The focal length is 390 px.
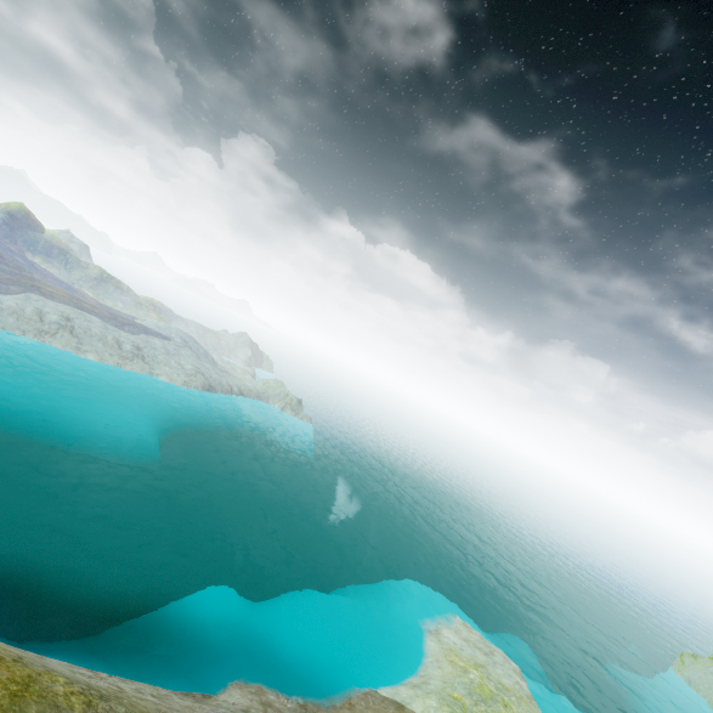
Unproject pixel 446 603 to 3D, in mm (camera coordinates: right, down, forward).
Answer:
(6466, 17757, 27920)

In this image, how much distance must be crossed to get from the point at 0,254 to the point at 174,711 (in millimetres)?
59567

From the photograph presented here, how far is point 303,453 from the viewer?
59.5 metres

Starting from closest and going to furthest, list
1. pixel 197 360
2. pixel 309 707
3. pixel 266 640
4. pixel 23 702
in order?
pixel 23 702
pixel 309 707
pixel 266 640
pixel 197 360

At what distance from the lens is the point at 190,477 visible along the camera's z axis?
46.1 metres

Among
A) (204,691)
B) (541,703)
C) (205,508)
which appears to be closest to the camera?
(204,691)

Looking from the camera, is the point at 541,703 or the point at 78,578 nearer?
the point at 541,703

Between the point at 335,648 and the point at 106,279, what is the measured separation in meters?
69.7

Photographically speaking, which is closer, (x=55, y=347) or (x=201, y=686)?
(x=201, y=686)

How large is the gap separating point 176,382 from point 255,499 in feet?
59.1

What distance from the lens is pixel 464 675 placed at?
19360 millimetres

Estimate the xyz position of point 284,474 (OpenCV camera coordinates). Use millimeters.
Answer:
(-10397, 17147, 56349)

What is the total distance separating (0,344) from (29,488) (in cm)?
1489

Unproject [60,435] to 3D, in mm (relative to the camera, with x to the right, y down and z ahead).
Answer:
(-23695, 6339, 31027)

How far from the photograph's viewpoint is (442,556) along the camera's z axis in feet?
207

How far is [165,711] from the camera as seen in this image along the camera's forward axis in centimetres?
932

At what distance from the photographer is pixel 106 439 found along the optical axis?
108 ft

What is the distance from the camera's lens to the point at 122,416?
114 ft

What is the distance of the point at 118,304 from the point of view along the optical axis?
65399mm

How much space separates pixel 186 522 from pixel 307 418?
27.3m

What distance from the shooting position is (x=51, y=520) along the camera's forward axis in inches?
1164

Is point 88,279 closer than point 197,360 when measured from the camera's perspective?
No

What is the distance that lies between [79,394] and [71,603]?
675 inches
